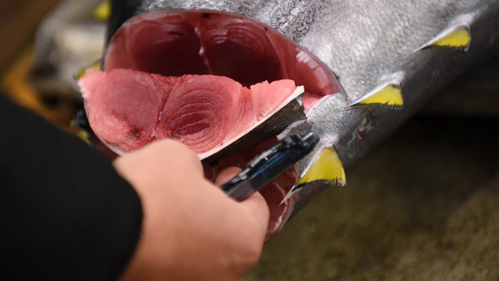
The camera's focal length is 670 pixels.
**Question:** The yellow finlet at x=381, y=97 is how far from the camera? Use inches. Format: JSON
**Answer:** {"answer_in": 22.5}

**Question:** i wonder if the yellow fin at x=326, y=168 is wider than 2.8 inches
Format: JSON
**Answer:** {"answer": false}

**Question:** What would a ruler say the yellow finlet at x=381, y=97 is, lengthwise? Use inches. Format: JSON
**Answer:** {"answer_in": 2.0}

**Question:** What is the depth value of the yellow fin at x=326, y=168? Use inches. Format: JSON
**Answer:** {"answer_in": 21.4}

